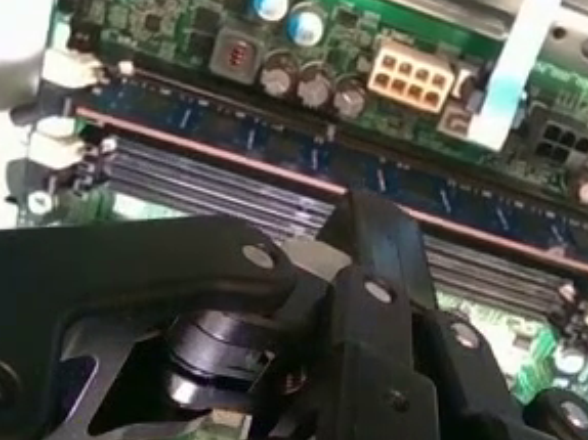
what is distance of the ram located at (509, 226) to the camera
18.8 cm from the camera.
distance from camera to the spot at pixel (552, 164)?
Close to 20.6 cm.
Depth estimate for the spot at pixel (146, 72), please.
Somewhere near 19.8 cm.
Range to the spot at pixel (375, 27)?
About 19.5 cm.
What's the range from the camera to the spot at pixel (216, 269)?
It's roughly 10.2 cm from the lens.
